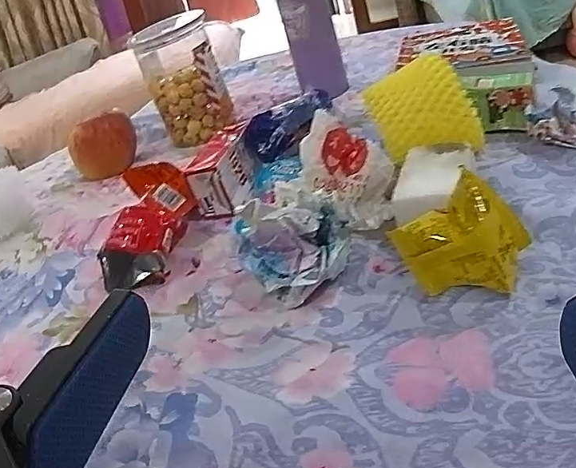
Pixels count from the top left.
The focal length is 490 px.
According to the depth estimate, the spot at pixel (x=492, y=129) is 0.39 m from the camera.
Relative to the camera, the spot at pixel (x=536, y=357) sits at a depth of 0.21 m.
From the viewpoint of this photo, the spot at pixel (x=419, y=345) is 0.24 m away.
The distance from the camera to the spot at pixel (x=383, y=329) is 0.26 m.
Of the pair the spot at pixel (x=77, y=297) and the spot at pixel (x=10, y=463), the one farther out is the spot at pixel (x=77, y=297).
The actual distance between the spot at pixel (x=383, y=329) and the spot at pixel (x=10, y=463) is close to 0.22 m.
